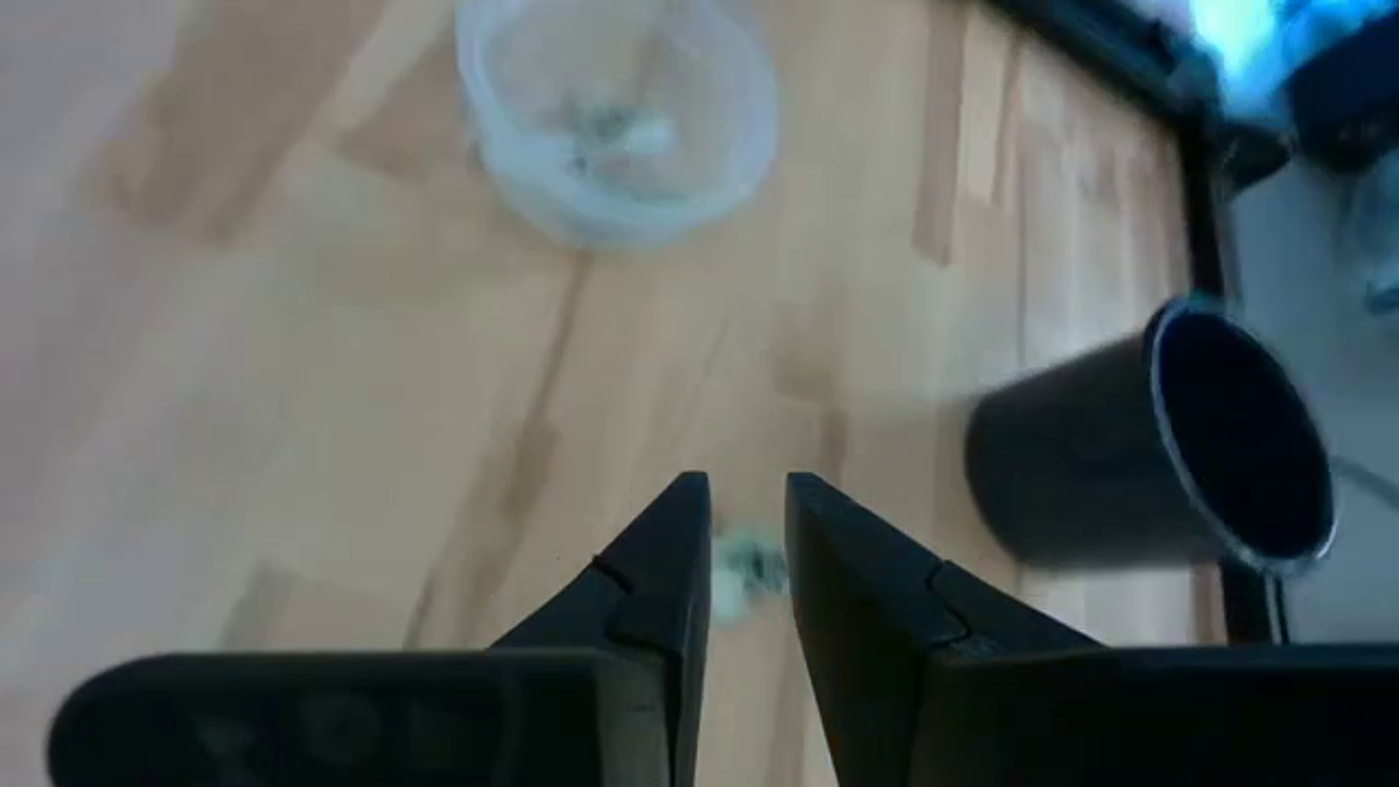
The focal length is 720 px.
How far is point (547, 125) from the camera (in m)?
0.264
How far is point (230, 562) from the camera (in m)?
0.185
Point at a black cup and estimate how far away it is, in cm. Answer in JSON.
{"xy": [1148, 462], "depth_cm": 23.0}
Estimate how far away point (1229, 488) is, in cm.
27.3
